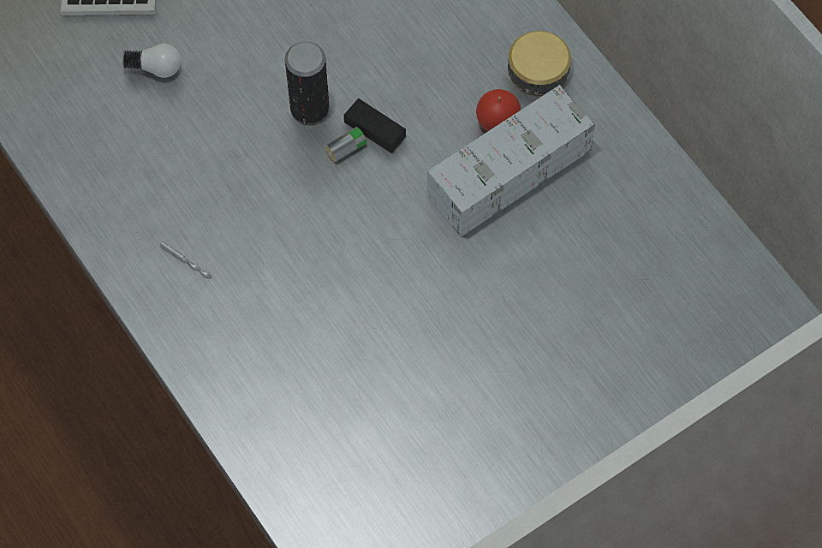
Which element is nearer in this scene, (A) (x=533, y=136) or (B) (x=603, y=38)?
(A) (x=533, y=136)

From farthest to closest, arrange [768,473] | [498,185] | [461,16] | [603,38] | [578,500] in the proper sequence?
[603,38] > [461,16] > [498,185] > [768,473] > [578,500]

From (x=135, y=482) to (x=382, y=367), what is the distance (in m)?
1.014

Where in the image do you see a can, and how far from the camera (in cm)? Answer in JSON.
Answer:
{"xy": [539, 62], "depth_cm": 279.1}

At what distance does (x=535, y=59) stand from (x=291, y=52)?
1.122 ft

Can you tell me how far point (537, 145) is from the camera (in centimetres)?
269.4

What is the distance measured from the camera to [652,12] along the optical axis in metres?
3.045

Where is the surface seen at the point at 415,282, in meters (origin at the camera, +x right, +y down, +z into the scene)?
(0.006, 0.011, 2.691)

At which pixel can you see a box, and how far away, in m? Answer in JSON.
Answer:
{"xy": [509, 160], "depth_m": 2.685}

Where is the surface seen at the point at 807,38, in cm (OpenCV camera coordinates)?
(51.5, -30.6, 267.7)

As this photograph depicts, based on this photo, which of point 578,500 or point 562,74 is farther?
point 562,74

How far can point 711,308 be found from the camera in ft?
8.771

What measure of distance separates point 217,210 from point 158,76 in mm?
215

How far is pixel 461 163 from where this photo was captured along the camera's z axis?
2.683 metres

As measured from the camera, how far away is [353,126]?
2.782m

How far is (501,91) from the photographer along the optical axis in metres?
2.754

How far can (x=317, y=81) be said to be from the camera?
2.694 metres

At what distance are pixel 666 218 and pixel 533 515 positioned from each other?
0.866 meters

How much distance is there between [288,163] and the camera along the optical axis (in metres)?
2.765
